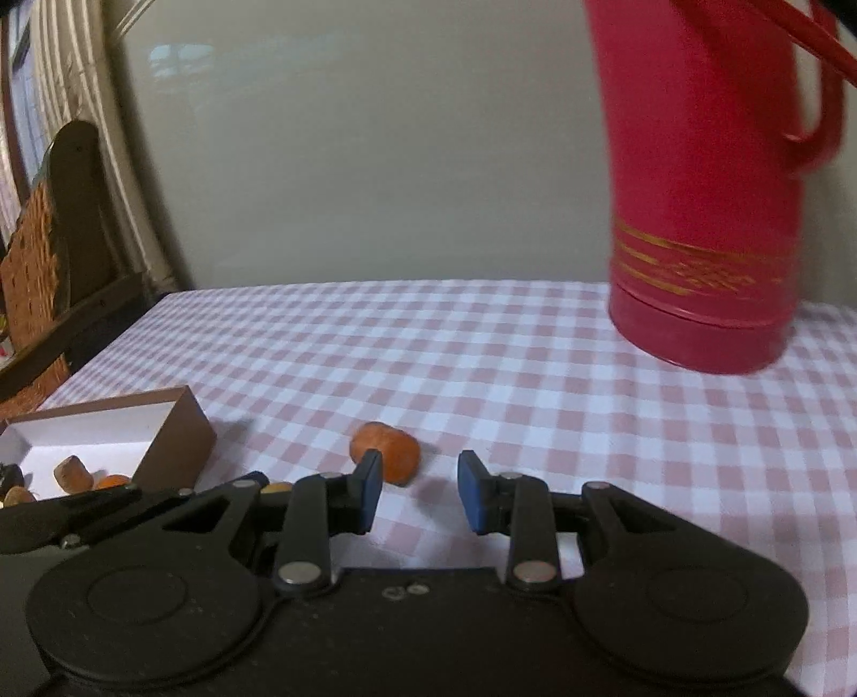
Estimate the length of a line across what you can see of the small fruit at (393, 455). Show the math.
True size ≈ 3.5 cm
Opposite edges: (355, 432), (416, 469)
Size in the image = sqrt((416 - 355)^2 + (469 - 432)^2) = 71 px
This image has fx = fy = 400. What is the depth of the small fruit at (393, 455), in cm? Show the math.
Distance = focal length * true size / size in the image = 400 * 3.5 / 71 = 19.7 cm
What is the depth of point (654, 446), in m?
0.17
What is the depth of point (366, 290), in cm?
40.6
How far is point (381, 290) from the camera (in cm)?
39.8
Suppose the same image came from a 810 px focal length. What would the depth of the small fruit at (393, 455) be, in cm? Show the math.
Distance = focal length * true size / size in the image = 810 * 3.5 / 71 = 39.9 cm
